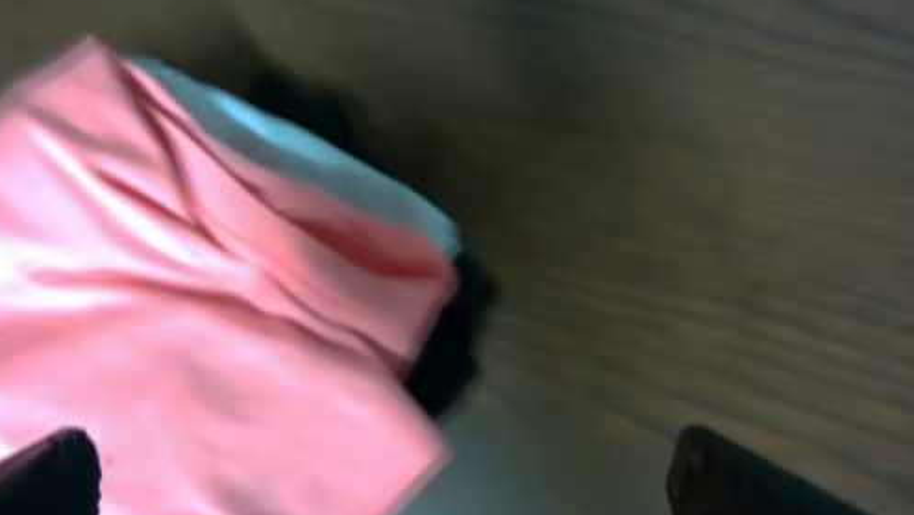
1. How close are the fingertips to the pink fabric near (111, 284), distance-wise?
Distance is 14.3 centimetres.
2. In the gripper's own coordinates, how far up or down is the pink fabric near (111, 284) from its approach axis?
Go 3.0 centimetres down.
